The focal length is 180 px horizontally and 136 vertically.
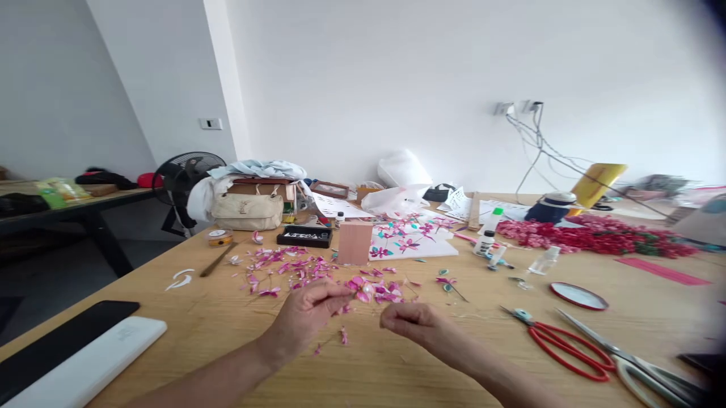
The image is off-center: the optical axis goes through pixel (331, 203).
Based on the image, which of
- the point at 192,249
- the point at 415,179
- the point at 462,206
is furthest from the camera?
the point at 415,179

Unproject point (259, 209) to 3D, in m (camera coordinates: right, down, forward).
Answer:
(-0.242, 0.029, 0.597)

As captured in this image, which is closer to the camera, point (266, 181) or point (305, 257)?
point (305, 257)

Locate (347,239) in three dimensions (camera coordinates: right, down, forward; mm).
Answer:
(38, 117, 432)

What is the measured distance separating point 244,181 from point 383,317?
26.23 inches

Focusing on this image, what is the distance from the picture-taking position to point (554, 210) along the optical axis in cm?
68.7

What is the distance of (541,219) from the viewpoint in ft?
2.392

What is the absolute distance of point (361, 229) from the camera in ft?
1.356

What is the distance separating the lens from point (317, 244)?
53.8cm

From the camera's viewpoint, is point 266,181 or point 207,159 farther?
point 207,159

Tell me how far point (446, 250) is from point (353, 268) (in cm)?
28.5

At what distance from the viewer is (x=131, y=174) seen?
47.16 inches

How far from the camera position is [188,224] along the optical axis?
1174 millimetres

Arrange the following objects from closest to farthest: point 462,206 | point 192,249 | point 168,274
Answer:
1. point 168,274
2. point 192,249
3. point 462,206

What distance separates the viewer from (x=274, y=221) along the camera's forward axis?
2.091ft

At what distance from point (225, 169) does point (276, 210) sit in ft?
0.866

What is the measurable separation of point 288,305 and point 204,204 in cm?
68.1

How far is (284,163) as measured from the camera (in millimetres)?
641

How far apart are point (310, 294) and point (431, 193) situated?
42.26 inches

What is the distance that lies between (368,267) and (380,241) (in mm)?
105

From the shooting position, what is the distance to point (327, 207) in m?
0.754

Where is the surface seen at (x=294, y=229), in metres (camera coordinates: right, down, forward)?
(-0.128, 0.120, 0.611)
